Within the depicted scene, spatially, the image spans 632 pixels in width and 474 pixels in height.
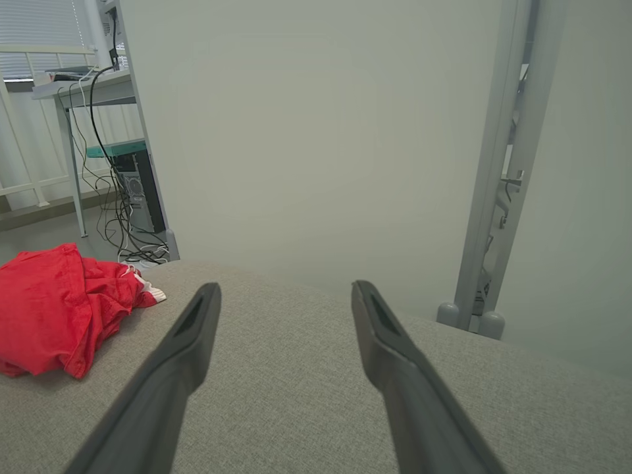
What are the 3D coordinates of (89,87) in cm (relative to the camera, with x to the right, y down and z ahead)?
(-88.4, -58.9, 122.2)

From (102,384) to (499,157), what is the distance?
0.628 metres

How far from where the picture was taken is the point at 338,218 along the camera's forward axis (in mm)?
750

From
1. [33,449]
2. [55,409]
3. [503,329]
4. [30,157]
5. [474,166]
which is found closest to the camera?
[33,449]

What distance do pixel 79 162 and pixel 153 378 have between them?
10.508ft

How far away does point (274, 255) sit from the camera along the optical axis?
905 mm

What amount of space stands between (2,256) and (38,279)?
2.019 meters

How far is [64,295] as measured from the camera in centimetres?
34.8

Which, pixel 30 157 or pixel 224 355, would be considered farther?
pixel 30 157

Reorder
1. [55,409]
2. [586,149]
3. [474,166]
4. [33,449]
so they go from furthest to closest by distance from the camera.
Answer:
[474,166], [586,149], [55,409], [33,449]

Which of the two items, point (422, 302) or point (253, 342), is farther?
point (422, 302)

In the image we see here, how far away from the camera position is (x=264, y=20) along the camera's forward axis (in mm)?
693

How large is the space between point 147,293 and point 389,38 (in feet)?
1.852

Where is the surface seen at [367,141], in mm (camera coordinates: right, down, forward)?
(96, -182, 659)

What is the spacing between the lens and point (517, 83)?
1.695 feet

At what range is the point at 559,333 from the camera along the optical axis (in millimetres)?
588

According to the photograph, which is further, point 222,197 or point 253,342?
point 222,197

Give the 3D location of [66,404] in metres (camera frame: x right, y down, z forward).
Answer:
(-0.238, 0.159, 0.273)

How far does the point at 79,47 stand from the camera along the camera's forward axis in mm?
2503

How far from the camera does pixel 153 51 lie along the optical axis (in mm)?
910

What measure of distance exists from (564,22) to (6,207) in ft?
10.822

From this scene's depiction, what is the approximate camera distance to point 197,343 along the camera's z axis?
0.250ft

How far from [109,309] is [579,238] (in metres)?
0.675
